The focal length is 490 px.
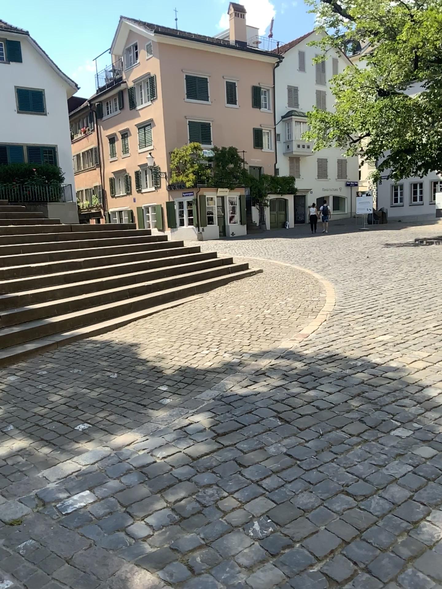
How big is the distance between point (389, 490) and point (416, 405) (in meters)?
1.19

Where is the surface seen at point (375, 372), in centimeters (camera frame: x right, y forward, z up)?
(135, 433, -70)

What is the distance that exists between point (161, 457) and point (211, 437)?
1.31 ft

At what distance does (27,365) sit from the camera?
4.87 metres

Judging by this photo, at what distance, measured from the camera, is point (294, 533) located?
7.46 ft

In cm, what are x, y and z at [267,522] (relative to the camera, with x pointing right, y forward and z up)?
(22, 236, -110)

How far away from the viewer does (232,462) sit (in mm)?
2930

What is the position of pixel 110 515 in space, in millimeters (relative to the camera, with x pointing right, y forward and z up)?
(-560, 2473, -1119)

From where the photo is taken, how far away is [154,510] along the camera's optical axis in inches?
98.1

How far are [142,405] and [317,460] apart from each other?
1562 millimetres

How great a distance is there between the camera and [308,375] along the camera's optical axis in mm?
4402

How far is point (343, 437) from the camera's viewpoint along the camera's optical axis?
318 centimetres

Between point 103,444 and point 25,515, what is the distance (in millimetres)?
802

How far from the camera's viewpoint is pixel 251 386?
13.8ft

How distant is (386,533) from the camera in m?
2.25

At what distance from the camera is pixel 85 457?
3.09 m
